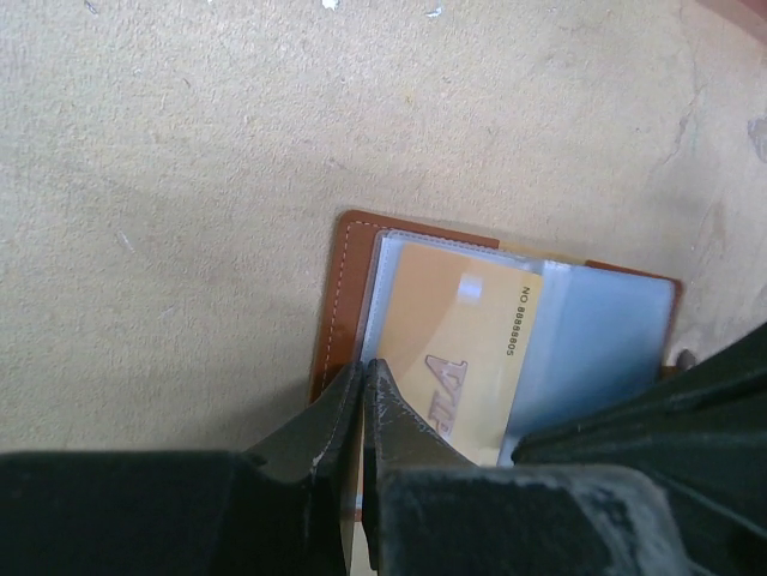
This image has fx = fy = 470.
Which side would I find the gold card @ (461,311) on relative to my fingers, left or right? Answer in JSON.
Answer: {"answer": "right"}
